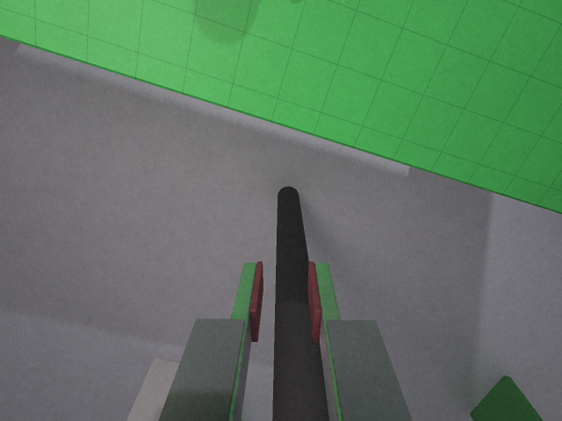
Report the distance the spot at (x=454, y=166) lies ahead of the fingertips along the gripper's heading. I need it in inches.
Answer:
Approximately 5.3 inches
gripper to the spot at (x=483, y=26): go left or go right?
Answer:
Right
From where the fingers are now, what move reaches the spot at (x=453, y=106)? Give all three directions. I need it in inches.
Answer:
Right 5.1 inches, up 2.5 inches, forward 5.3 inches
The spot at (x=454, y=166): lateral and vertical shift needed to align the TCP? I need it in inches.
Answer:
Right 5.6 inches, up 0.6 inches
What's the range from the camera to the spot at (x=483, y=26)? I need it in inches.
Answer:
Approximately 8.4 inches
